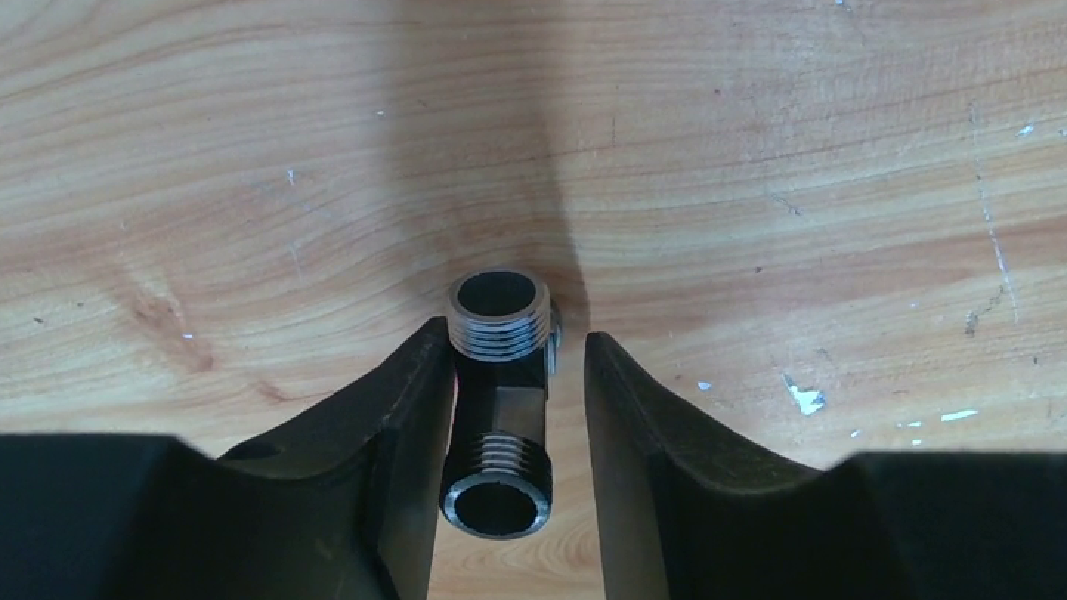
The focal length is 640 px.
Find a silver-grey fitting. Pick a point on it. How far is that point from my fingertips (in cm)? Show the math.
Where the fingertips would meet: at (519, 338), depth ≈ 14.9 cm
Silver-grey fitting: at (500, 318), depth ≈ 12.6 cm
Forward = object depth − fingertip depth = 12.6 − 14.9 = -2.3 cm
Right of the fingertips ≈ -0.4 cm
Down from the fingertips ≈ -0.7 cm
Distance = √(forward² + right² + down²) = √((-2.3)² + (-0.4)² + (-0.7)²) = 2.4 cm
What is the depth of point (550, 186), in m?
0.136
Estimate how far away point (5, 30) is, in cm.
12.2
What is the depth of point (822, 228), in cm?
13.9
